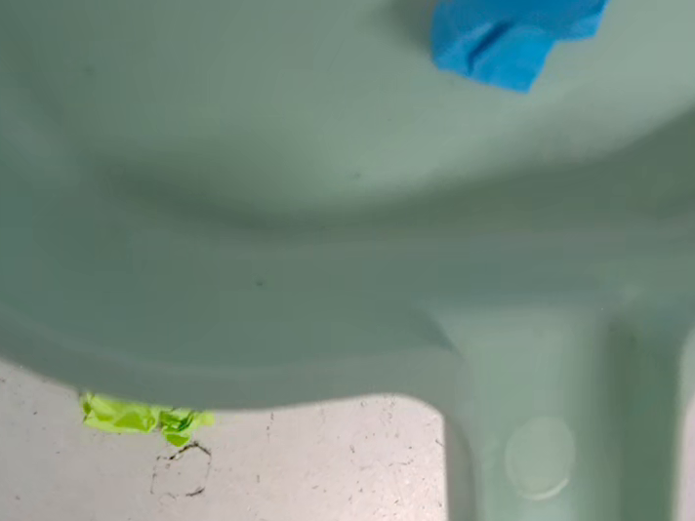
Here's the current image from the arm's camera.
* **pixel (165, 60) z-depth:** 3.8 inches
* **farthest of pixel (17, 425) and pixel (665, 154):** pixel (17, 425)
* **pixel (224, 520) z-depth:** 10.6 inches
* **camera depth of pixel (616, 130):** 3.9 inches
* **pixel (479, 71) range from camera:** 3.8 inches
